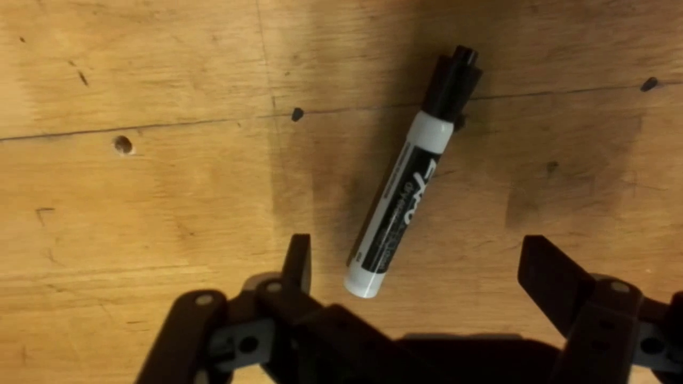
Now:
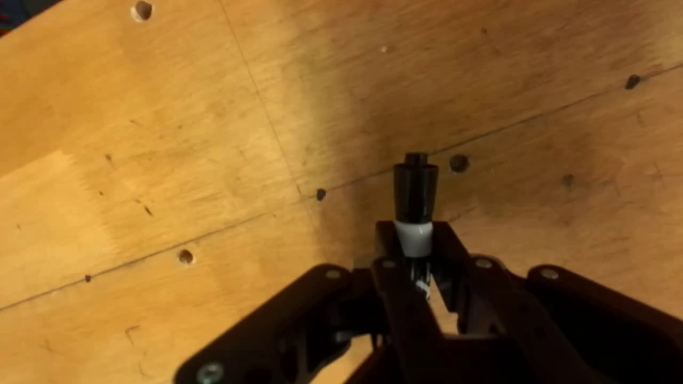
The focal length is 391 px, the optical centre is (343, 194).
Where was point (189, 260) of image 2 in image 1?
[126, 149]
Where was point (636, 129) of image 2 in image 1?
[633, 134]
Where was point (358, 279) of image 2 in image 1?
on the gripper
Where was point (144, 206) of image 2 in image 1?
[79, 71]
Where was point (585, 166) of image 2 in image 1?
[572, 157]
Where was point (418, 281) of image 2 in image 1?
moved
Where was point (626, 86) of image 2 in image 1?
[642, 87]
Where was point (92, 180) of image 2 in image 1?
[11, 20]
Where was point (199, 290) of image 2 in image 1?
[133, 185]
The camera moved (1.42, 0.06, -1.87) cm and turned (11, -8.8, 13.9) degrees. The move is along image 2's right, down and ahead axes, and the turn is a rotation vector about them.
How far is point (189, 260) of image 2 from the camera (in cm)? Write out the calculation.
In image 1: (126, 149)
Lens distortion: small
Corrected for the turn = (126, 149) rotated by (-11, 8.8, -13.9) degrees = (202, 268)
Disparity in x = 202 − 189 = 13 px
Pixels from centre = 202 − 343 = -141 px
Depth = (focal length × move right − pixels from centre × move ahead) / disparity = (391 × 1.42 − (-141) × (-1.87)) / 13 = (555.22 − 263.67) / 13 = 291.55 / 13 = 22.4 cm
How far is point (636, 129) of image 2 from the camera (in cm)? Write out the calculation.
In image 1: (633, 134)
Lens distortion: small
Corrected for the turn = (633, 134) rotated by (-11, 8.8, -13.9) degrees = (710, 123)
Disparity in x = 710 − 636 = 74 px
Pixels from centre = 710 − 343 = 367 px
Depth = (focal length × move right − pixels from centre × move ahead) / disparity = (391 × 1.42 − 367 × (-1.87)) / 74 = (555.22 − (-686.29)) / 74 = 1241.51 / 74 = 16.8 cm
